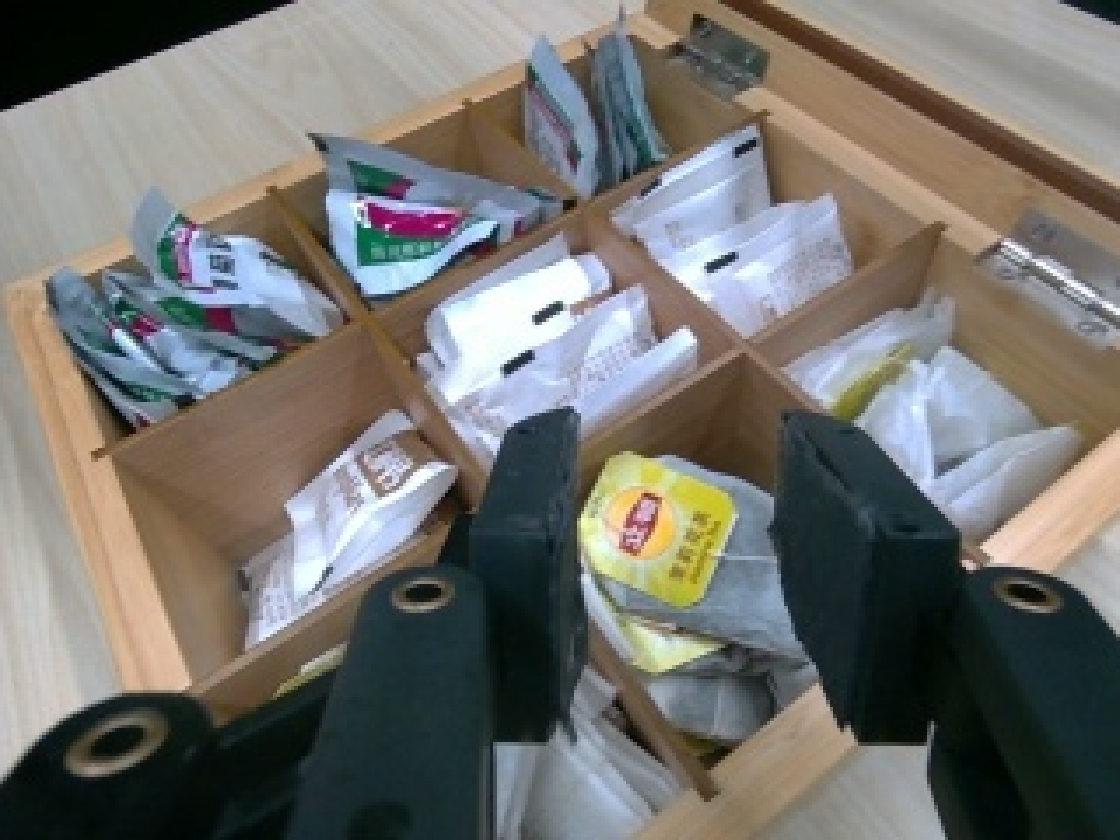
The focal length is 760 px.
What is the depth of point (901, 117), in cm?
21.7
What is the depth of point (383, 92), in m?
0.397
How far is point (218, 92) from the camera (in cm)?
40.8
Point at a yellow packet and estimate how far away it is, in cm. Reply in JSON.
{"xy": [656, 523], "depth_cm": 17.1}
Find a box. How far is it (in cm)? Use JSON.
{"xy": [176, 488], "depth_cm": 19.7}
